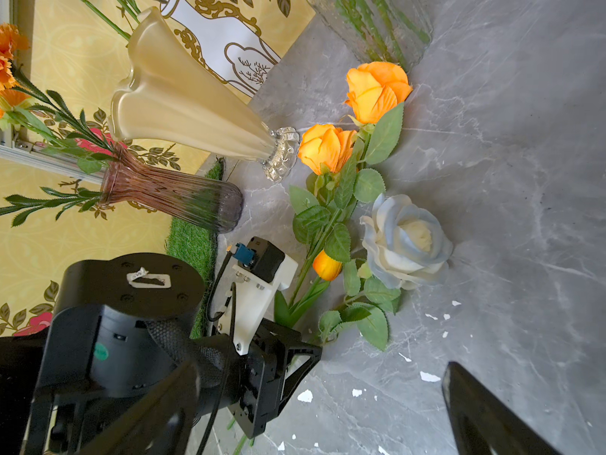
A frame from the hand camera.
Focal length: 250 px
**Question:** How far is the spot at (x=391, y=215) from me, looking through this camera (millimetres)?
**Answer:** 195 millimeters

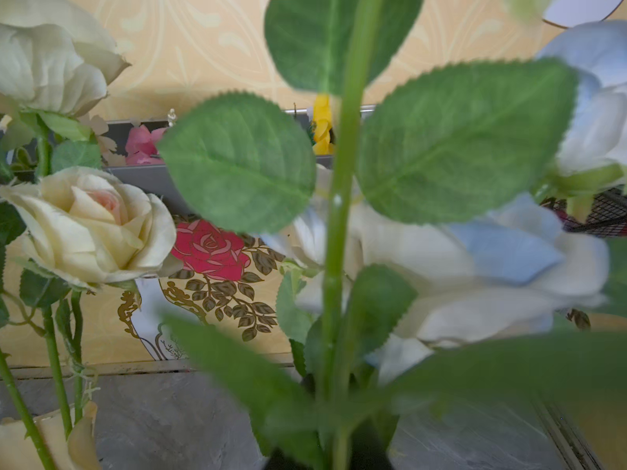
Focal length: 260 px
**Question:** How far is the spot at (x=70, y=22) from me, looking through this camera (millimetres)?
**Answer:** 147 millimeters

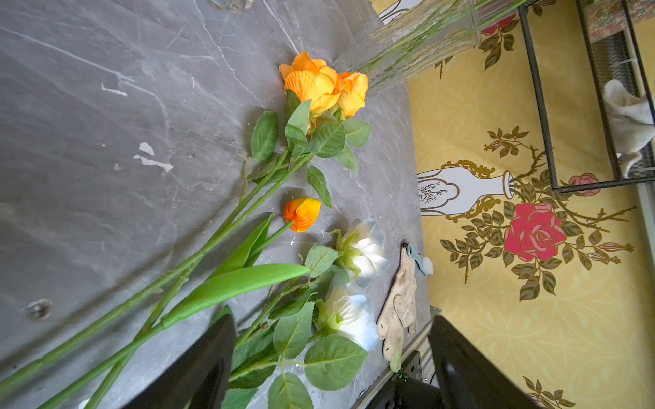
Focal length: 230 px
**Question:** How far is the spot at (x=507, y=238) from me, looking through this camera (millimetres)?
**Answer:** 564 millimeters

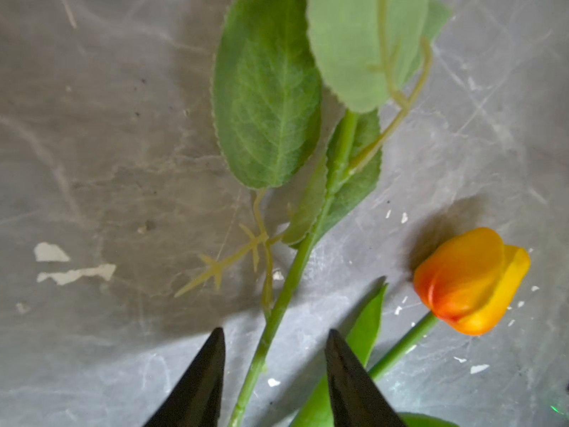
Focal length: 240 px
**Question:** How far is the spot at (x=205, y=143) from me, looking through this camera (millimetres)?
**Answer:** 81 millimeters

